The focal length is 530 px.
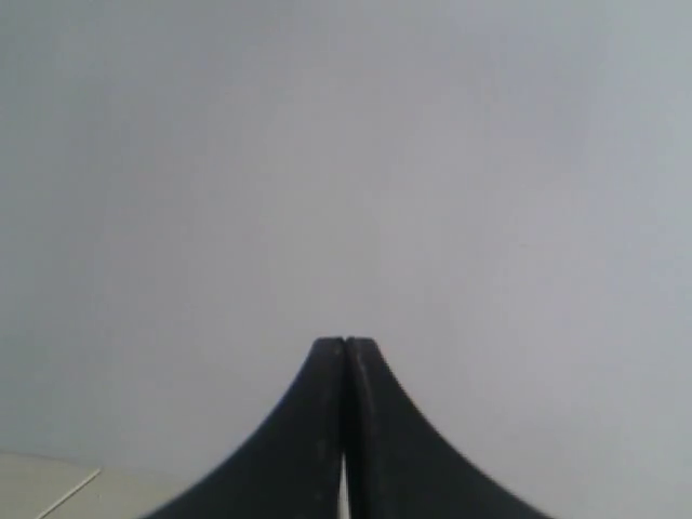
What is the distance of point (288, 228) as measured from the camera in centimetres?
66.9

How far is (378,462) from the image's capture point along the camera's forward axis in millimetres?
71

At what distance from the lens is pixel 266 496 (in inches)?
2.42

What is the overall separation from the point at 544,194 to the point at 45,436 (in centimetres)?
71.5

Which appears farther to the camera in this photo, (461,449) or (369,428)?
(461,449)

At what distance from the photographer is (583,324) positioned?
2.123 ft

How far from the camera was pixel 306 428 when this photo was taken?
79mm

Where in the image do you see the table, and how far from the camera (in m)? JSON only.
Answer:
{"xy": [43, 488], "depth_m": 0.657}

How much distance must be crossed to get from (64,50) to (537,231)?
2.060 ft

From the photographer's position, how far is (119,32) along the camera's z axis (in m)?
0.67

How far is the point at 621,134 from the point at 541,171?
9.8 centimetres

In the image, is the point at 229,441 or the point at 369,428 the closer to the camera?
the point at 369,428

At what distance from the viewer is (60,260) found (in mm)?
702

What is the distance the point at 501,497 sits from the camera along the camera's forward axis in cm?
6.3

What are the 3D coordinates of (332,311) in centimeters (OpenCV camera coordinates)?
(-1.5, 9.7, 67.1)

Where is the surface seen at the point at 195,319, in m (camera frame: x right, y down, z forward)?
(-0.192, 0.108, 0.688)

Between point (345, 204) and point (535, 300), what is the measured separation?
25.9 cm

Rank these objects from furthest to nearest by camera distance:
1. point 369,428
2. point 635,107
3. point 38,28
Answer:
1. point 38,28
2. point 635,107
3. point 369,428
